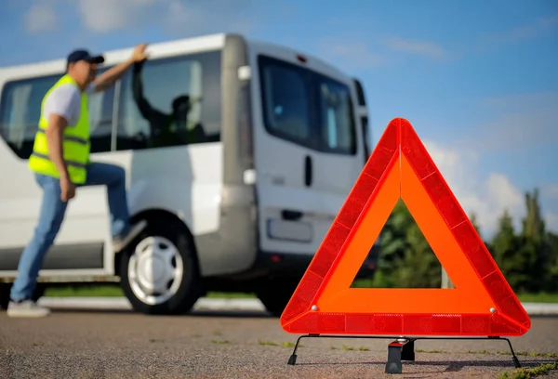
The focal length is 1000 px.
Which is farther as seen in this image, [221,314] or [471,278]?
[221,314]

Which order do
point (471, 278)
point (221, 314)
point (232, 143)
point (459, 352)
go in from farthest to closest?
1. point (221, 314)
2. point (232, 143)
3. point (459, 352)
4. point (471, 278)

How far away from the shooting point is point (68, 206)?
959 cm

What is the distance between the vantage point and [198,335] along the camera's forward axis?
272 inches

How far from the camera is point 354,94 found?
10.4 metres

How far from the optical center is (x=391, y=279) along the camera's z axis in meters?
50.9

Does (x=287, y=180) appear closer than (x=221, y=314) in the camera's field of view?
Yes

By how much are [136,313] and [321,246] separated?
5.75 metres

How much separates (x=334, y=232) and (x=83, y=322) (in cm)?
421

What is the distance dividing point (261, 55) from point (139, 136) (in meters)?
1.37

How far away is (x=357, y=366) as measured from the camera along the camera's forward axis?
481cm

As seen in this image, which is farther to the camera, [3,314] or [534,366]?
[3,314]

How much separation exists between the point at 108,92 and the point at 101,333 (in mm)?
3139

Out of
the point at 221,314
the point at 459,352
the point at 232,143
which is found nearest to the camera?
the point at 459,352

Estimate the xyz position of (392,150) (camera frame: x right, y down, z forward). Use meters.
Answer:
(0.54, -0.18, 4.71)

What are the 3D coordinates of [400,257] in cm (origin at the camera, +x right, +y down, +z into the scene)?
(705, 397, 5812)

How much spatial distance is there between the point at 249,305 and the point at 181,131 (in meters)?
4.96

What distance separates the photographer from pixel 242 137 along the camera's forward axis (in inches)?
343

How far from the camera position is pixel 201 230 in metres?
8.78

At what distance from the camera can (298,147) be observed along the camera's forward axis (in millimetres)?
9242

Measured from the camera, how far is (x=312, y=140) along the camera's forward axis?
30.9ft

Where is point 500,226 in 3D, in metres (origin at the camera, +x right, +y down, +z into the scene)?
(10.24, 1.70, 46.22)

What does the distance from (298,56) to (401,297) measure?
5253 mm
